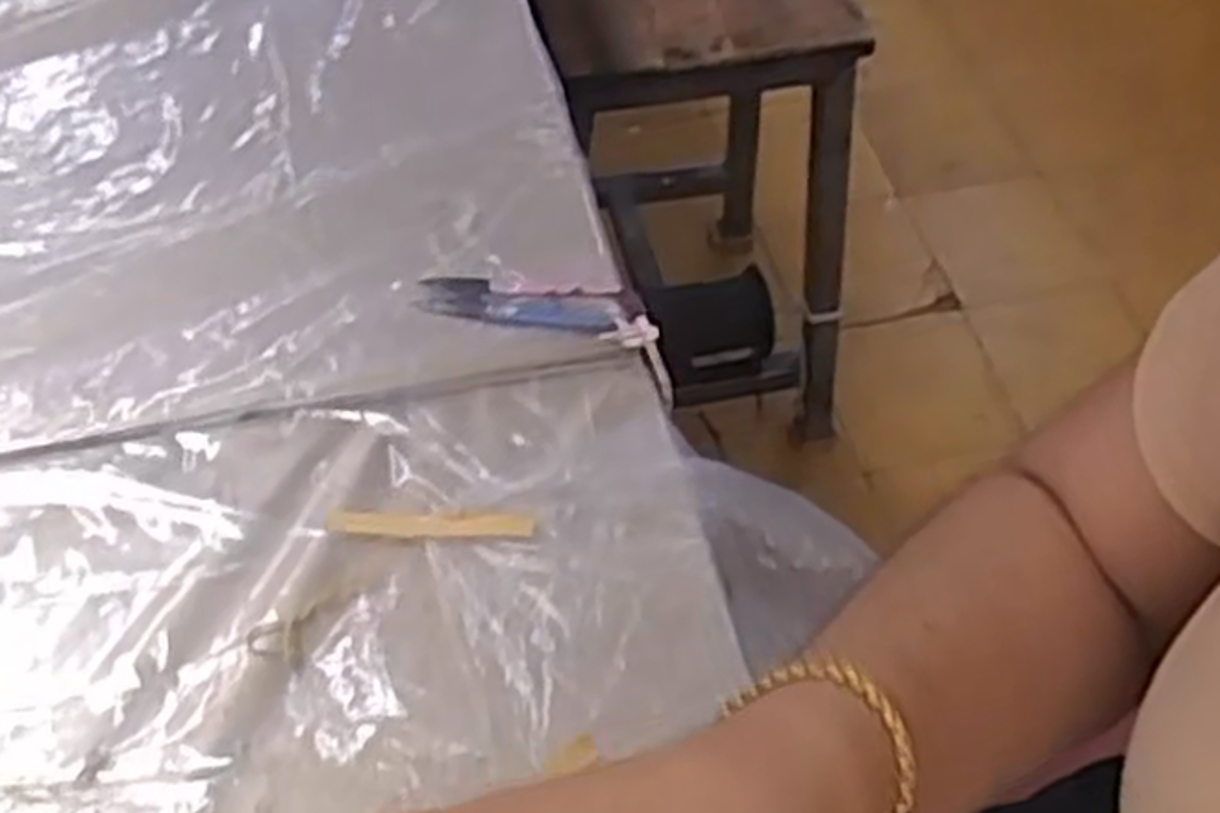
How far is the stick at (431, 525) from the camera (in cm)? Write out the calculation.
Edge pixels: (327, 526), (535, 526)
Physical size ≈ 8.3 cm
Size in the image = 535 − 327 = 208 px
Focal length ≈ 1340 px
Distance from the camera = focal length × physical size ÷ size in the image = 1340 × 8.3 ÷ 208 = 53.5 cm
